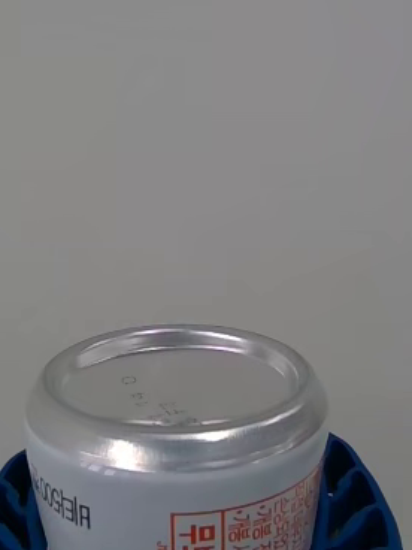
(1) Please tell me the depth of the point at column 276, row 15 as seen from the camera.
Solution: 24.5 centimeters
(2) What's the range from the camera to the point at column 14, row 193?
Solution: 22.9 centimeters
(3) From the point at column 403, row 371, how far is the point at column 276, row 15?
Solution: 17.8 centimeters
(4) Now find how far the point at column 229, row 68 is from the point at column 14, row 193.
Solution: 10.2 centimeters
